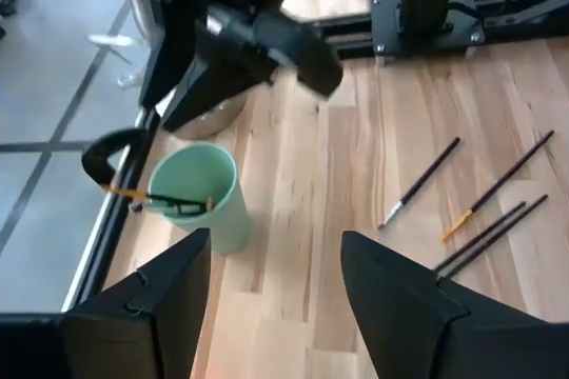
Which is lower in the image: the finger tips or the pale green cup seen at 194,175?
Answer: the finger tips
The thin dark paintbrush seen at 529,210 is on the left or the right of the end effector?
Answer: right
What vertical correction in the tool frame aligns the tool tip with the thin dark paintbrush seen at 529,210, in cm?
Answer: 6.6cm down
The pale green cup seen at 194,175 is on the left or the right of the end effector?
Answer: left
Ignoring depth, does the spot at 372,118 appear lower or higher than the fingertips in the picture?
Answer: higher
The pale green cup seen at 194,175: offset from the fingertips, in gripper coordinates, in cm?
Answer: 6.2cm left, 4.2cm down and 22.6cm forward
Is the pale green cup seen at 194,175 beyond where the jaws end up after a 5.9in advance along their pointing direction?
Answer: yes
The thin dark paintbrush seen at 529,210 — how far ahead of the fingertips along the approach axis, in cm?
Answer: approx. 19.5cm
